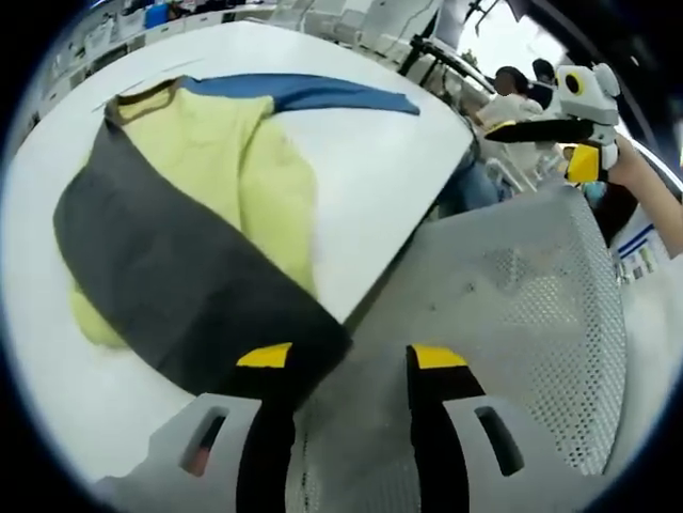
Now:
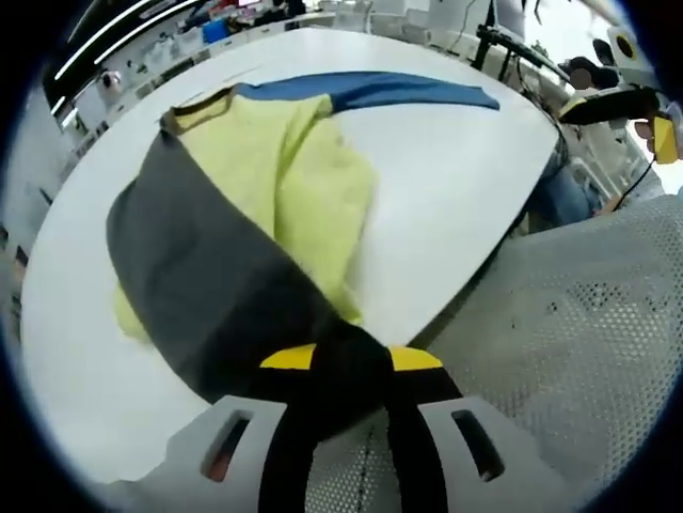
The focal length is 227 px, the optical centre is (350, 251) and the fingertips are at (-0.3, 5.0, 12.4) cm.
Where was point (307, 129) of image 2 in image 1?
[255, 129]
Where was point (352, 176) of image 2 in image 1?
[298, 174]
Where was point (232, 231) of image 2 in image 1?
[195, 225]
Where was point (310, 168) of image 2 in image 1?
[259, 166]
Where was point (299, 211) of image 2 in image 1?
[252, 206]
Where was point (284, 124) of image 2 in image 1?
[233, 123]
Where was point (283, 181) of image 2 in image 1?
[238, 179]
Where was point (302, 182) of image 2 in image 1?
[254, 180]
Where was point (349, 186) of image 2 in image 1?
[296, 182]
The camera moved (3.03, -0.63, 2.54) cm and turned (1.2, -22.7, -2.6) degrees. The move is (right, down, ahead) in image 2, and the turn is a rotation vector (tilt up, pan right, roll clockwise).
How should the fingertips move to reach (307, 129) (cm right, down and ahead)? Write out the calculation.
In image 1: (255, 129)
Lens distortion: too large to triangulate
Depth ≈ 18.4 cm
Right of the camera ≈ -3.9 cm
Down from the camera ≈ -11.1 cm
From the fingertips = (right, down, depth) - fingertips = (-3.9, -11.1, 18.4) - (-0.3, 5.0, 12.4) = (-3.6, -16.1, 6.0) cm
Between the fingers? no
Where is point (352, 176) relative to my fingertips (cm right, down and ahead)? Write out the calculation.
In image 1: (298, 174)
Lens distortion: too large to triangulate
Depth ≈ 16.2 cm
Right of the camera ≈ 0.2 cm
Down from the camera ≈ -5.5 cm
From the fingertips = (right, down, depth) - fingertips = (0.2, -5.5, 16.2) - (-0.3, 5.0, 12.4) = (0.5, -10.5, 3.8) cm
Between the fingers? no
